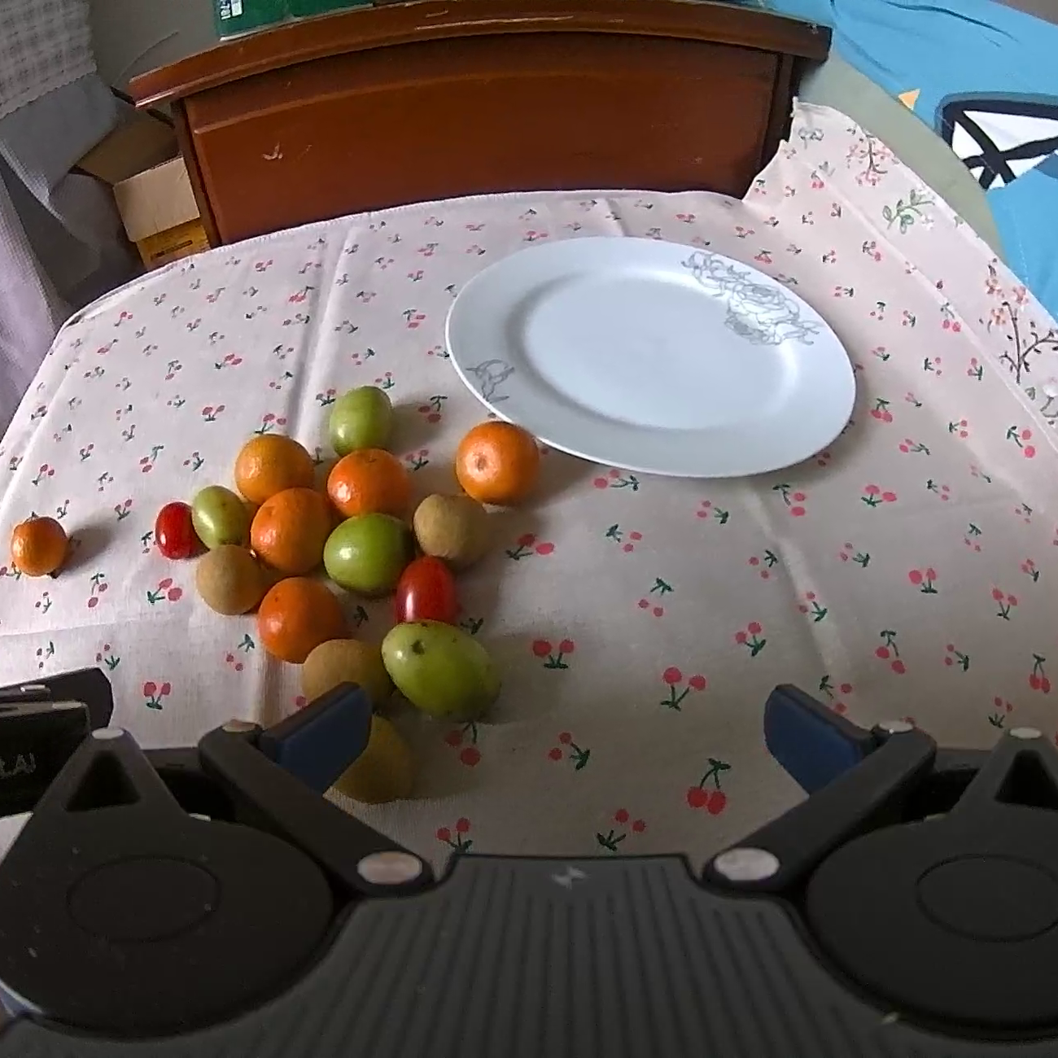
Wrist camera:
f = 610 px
Please identify which of the orange seen at (301, 615) and the white plate is nearest the camera.
orange

Before I do anything, I need to know how wide the green fruit seen at (437, 666) is. Report lengths in centimetres. Just the number.
3.7

From the camera's point of view, which is nearer: the green fruit seen at (437, 666) or the wooden headboard?
green fruit

